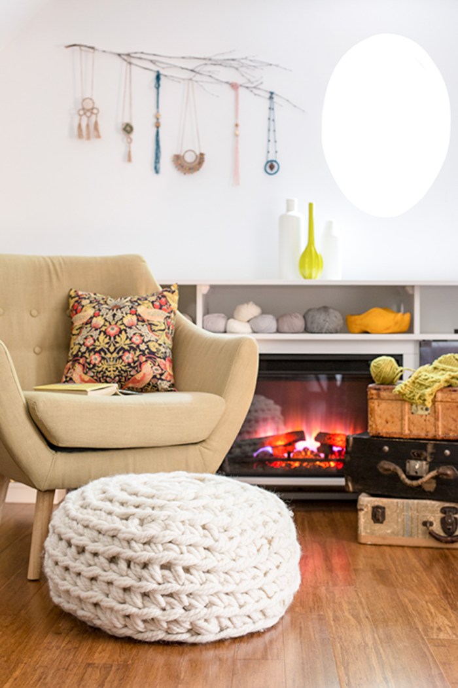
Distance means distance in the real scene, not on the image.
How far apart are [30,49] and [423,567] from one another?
2819 mm

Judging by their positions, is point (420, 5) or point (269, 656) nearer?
point (269, 656)

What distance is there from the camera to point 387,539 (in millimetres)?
2547

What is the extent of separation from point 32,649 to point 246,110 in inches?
104

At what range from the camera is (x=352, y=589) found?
210 cm

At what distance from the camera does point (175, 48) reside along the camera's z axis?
143 inches

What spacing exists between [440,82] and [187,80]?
118 cm

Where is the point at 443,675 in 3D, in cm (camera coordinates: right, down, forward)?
(42, 66, 155)

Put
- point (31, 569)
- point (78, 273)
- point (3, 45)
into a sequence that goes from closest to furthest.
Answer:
1. point (31, 569)
2. point (78, 273)
3. point (3, 45)

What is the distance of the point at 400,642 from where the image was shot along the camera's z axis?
1.72 meters

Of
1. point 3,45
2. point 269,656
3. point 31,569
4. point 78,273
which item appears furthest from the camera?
point 3,45

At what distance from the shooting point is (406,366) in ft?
10.5

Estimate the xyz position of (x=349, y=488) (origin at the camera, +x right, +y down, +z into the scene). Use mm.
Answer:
(410, 489, 2668)

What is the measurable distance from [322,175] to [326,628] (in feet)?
7.57

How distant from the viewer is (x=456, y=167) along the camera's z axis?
11.9ft

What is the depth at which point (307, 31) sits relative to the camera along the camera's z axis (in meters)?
3.61

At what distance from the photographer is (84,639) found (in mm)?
1739

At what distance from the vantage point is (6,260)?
294cm

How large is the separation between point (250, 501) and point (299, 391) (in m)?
1.41

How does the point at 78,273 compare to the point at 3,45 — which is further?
the point at 3,45

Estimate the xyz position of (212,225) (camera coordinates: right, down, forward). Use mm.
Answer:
(-74, -546, 3617)

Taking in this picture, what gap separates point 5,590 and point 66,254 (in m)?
1.87
